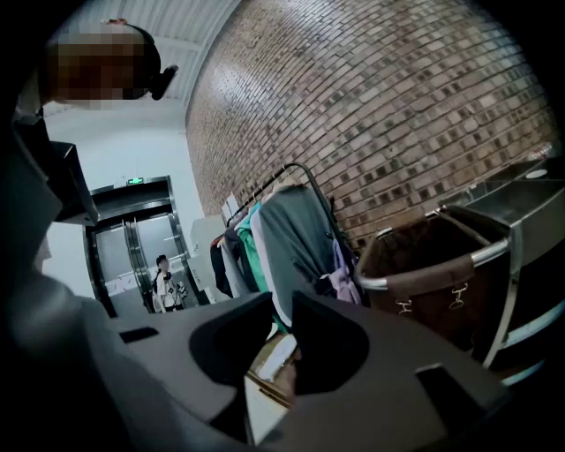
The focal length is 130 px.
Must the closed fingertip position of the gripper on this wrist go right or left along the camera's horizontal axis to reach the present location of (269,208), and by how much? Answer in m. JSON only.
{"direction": "left", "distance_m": 0.042}

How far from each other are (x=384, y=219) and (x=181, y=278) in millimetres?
3137

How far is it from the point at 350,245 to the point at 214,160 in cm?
196.3

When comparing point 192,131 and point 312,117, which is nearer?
point 312,117

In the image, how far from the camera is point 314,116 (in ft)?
2.162

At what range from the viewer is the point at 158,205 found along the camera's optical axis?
208.7 centimetres

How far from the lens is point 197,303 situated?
2160mm

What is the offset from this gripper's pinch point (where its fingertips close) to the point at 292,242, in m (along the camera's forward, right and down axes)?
(0.411, 0.047, 0.020)

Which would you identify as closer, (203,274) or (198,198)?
(203,274)

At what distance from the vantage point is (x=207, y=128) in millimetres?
1725

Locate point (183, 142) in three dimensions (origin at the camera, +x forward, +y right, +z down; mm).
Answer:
(2720, -2616, -2138)

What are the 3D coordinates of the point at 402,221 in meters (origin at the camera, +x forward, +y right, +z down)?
(0.477, 0.531, -0.011)

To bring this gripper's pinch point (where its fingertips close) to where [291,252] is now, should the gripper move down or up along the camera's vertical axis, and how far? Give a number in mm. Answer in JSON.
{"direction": "down", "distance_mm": 57}

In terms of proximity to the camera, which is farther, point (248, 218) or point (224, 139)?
point (224, 139)

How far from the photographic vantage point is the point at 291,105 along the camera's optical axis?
72.9 cm

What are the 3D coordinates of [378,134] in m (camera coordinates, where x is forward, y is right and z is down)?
(0.482, 0.452, -0.421)

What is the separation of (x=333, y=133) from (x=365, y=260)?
2.188 ft

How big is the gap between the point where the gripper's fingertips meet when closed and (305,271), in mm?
438

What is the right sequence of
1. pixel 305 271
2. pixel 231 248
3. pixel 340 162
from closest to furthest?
pixel 305 271, pixel 340 162, pixel 231 248

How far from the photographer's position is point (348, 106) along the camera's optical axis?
52.2 cm

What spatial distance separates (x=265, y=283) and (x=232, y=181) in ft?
4.144

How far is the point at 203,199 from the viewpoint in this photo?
2.394m

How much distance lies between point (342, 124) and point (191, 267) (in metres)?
1.957

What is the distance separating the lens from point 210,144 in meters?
1.706

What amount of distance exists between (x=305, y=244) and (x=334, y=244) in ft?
0.411

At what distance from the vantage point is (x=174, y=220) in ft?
7.748

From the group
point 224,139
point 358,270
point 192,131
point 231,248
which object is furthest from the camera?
point 192,131
